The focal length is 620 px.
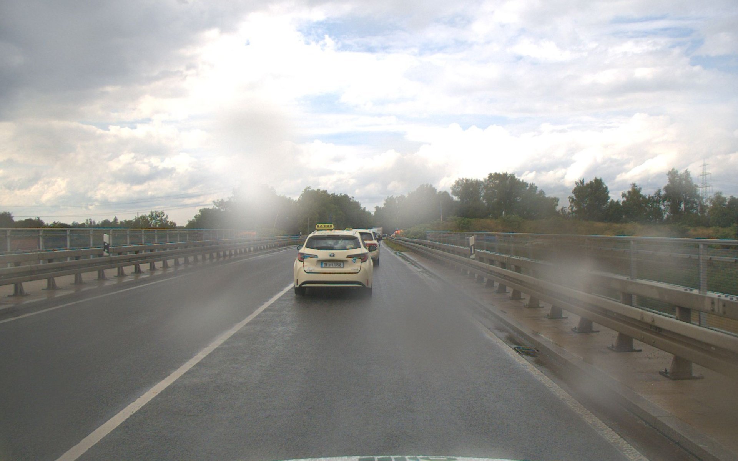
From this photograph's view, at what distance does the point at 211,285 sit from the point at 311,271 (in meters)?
4.62

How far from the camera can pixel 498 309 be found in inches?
447

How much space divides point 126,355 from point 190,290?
7.89 metres

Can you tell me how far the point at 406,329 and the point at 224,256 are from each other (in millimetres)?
23081

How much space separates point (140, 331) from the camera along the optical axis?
925 centimetres

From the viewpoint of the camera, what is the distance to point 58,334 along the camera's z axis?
8.85 metres

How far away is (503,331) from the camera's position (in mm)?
9339

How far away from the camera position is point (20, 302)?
11.7 meters

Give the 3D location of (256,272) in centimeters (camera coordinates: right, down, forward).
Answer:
(-408, 150, 2144)

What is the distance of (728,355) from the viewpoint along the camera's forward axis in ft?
16.2

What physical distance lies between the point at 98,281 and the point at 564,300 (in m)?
12.7

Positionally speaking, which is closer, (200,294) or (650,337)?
(650,337)

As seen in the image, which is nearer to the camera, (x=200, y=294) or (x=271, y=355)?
(x=271, y=355)

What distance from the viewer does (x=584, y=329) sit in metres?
8.67

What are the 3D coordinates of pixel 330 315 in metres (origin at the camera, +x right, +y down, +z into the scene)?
(-0.78, 1.49, 10.91)

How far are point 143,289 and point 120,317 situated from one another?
5.09 meters

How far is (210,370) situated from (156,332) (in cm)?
259

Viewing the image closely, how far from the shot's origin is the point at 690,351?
213 inches

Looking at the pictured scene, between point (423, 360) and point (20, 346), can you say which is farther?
point (20, 346)

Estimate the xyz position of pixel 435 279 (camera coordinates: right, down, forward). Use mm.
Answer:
(1826, 1521, 18654)

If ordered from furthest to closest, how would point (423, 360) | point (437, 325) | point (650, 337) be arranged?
point (437, 325) → point (423, 360) → point (650, 337)

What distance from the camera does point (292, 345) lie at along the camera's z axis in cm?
813

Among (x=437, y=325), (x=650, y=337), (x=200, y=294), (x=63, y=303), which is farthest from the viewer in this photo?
(x=200, y=294)
